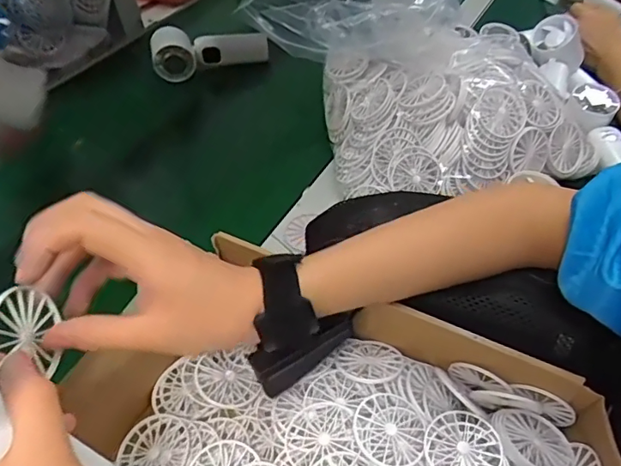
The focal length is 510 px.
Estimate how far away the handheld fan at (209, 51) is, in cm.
71.6
